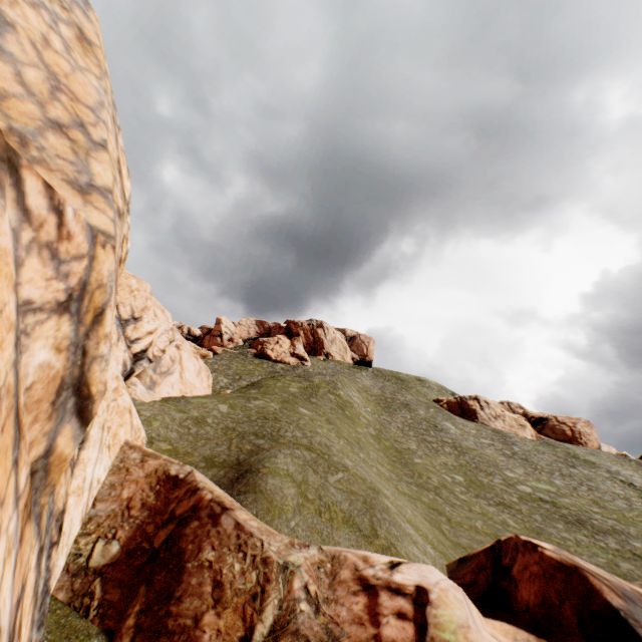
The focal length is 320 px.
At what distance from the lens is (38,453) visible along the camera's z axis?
15.4 feet

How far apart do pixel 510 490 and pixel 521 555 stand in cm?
1983

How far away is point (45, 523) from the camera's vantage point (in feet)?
18.4

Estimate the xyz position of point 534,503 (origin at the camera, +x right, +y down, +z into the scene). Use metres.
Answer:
(16.51, 14.10, 24.86)

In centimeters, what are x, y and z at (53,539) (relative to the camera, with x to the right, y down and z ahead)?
(-525, 429, 630)

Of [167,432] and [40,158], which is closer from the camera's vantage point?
[40,158]

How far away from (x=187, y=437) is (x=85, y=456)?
7.59m

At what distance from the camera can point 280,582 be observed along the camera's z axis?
7.84 metres

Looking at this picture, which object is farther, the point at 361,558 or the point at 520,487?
the point at 520,487

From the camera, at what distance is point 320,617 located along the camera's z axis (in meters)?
7.21

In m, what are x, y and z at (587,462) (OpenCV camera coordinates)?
(32.10, 17.11, 38.69)

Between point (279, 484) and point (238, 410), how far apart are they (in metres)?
9.91

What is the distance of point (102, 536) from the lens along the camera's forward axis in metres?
9.35

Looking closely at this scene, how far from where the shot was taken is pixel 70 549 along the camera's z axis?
8906mm

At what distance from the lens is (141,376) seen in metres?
22.0

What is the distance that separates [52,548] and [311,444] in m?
12.6

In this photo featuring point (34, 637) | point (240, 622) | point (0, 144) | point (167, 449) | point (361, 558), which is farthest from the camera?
point (167, 449)

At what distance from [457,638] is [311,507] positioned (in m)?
6.75

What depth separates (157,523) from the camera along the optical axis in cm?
988

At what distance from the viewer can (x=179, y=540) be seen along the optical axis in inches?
338

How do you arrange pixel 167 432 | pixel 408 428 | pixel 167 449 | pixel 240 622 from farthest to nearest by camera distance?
pixel 408 428
pixel 167 432
pixel 167 449
pixel 240 622

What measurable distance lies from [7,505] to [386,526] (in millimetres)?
12794

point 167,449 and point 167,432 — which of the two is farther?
point 167,432
